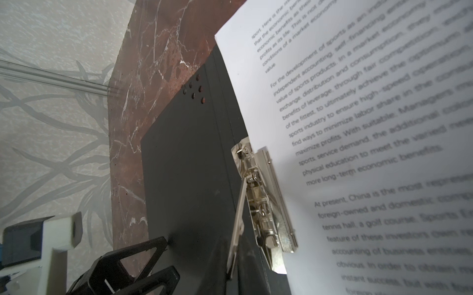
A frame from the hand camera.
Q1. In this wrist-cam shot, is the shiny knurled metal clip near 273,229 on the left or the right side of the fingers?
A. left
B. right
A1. B

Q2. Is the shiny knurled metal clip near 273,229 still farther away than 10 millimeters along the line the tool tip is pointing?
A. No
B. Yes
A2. B

